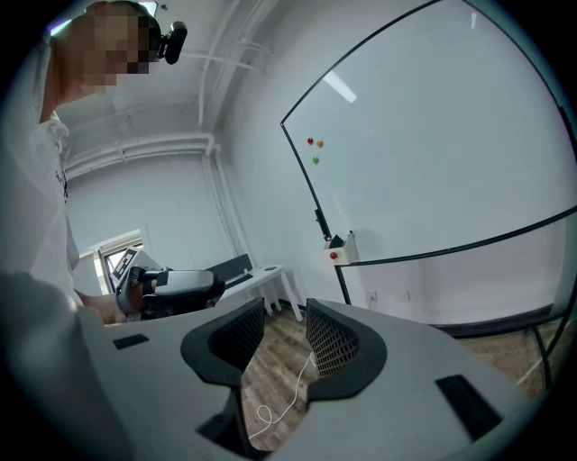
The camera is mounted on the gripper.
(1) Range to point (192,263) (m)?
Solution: It's about 1.505 meters away.
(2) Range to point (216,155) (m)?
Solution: It's about 1.873 meters away.
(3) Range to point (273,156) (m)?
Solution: It's about 1.317 meters away.
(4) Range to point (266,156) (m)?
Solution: It's about 1.393 meters away.
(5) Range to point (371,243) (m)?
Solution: It's about 0.532 meters away.
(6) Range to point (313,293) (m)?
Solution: It's about 1.447 meters away.
